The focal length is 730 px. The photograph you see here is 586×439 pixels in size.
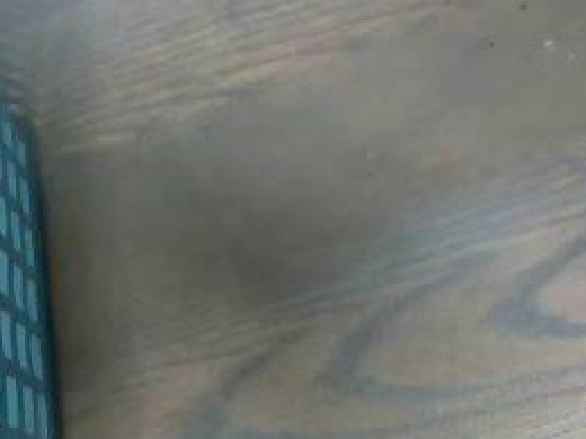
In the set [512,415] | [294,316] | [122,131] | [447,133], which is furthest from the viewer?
[122,131]

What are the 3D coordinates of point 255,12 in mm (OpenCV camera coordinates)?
(-29, -156, 562)

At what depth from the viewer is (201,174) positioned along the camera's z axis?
511 mm

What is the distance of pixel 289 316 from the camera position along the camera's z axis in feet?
1.514

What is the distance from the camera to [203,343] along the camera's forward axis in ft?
1.516

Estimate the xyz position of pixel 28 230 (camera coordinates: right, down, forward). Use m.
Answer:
(-0.168, 0.007, 0.459)

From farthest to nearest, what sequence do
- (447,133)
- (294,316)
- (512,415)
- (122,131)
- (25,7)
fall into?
(25,7), (122,131), (447,133), (294,316), (512,415)

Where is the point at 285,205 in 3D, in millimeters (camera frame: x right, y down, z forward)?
(-6, -9, 492)

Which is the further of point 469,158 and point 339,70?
point 339,70

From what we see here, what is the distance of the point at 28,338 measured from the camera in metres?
0.411

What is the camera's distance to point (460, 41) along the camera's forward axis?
525 millimetres

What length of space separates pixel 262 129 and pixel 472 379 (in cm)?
22.0

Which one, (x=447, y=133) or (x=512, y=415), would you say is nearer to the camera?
(x=512, y=415)

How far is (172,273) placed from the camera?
19.07 inches

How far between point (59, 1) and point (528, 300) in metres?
0.428

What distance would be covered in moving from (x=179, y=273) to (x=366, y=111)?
17.0 cm

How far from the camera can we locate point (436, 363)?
437 mm

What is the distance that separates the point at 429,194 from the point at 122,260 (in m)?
0.209

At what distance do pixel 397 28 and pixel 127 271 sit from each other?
0.848 ft

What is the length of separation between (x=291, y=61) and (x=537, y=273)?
228mm

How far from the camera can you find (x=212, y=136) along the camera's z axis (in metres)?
0.522

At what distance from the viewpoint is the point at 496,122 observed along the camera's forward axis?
49.6 cm

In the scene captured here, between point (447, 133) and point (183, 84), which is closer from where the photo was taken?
point (447, 133)
